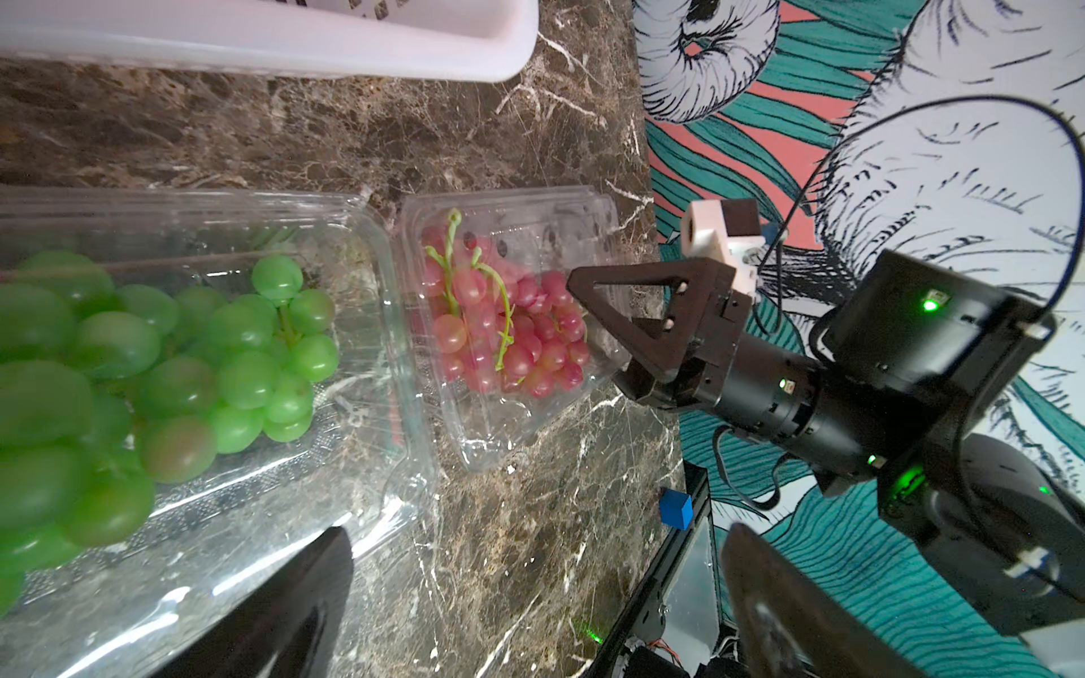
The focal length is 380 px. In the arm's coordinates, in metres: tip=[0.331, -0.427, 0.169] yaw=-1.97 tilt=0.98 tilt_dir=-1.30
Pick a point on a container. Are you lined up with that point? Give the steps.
Container: at (103, 613)
Spot straight below the gripper: (309, 451)
Gap right in the picture: about -0.068 m
Gap up in the picture: about -0.045 m
Picture right, in the arm's axes = (cos(yaw), sin(yaw)) = (cos(-1.97), sin(-1.97)) = (-0.389, -0.921)
Picture up, in the arm's axes = (-sin(yaw), cos(yaw)) = (0.921, -0.389)
Move = gap right * picture right + gap up * picture up = -0.068 * (-0.389, -0.921) + (-0.045) * (0.921, -0.389) = (-0.015, 0.080) m
Goal = tip + move = (0.331, -0.427) + (-0.015, 0.080) = (0.316, -0.347) m
Distance to move = sqrt((-0.015)^2 + 0.080^2) = 0.081 m
Lined up (within 0.02 m)? 0.081 >= 0.02, so no
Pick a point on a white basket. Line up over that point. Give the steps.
White basket: at (333, 38)
Spot straight below the gripper: (309, 451)
Gap right in the picture: about -0.036 m (measured in the arm's xy plane; from this camera angle, the point appears right of the landing spot)
Gap up in the picture: about 0.124 m
Picture right, in the arm's axes = (cos(yaw), sin(yaw)) = (cos(-1.97), sin(-1.97)) = (-0.389, -0.921)
Picture up, in the arm's axes = (-sin(yaw), cos(yaw)) = (0.921, -0.389)
Move = gap right * picture right + gap up * picture up = -0.036 * (-0.389, -0.921) + 0.124 * (0.921, -0.389) = (0.128, -0.015) m
Goal = tip + move = (0.331, -0.427) + (0.128, -0.015) = (0.459, -0.442) m
Distance to move = sqrt(0.128^2 + (-0.015)^2) = 0.129 m
Already lined up (within 0.02 m)? 0.129 >= 0.02, so no
